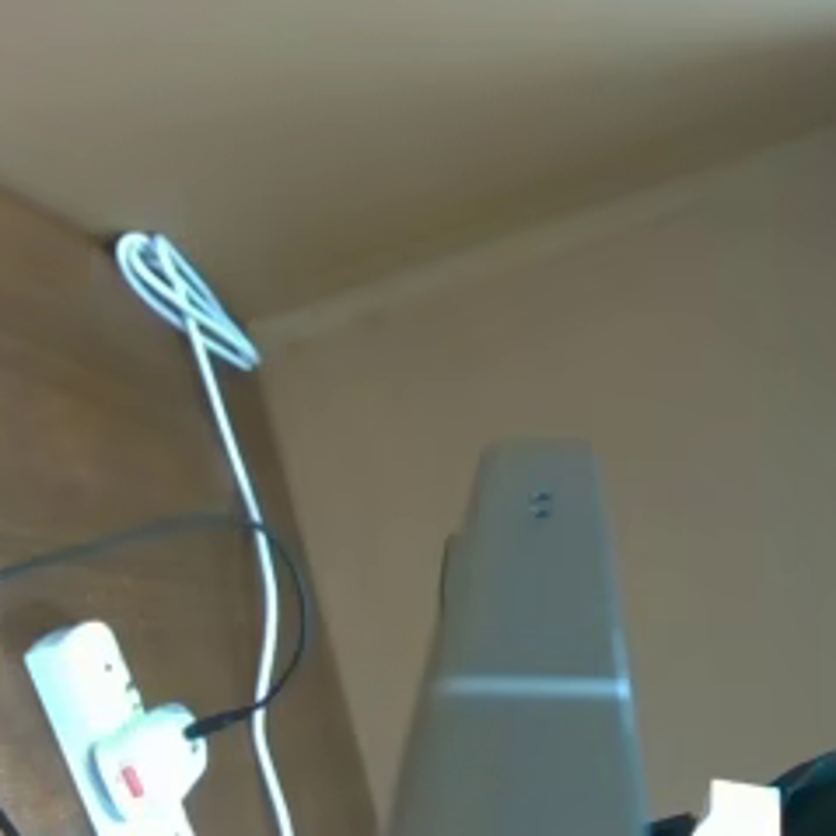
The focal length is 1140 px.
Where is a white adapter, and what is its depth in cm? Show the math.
Location: (134, 757)
Edge pixels: (88, 816), (204, 768)
Size in pixels = √((204 - 88)² + (816 - 768)²) = 126 px
Real size ≈ 6.7 cm
Depth = focal length × real size / size in pixels = 1140 × 6.7 / 126 = 60.6 cm
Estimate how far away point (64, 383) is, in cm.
71.7
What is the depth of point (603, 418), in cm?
98.6
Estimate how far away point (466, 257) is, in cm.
100.5
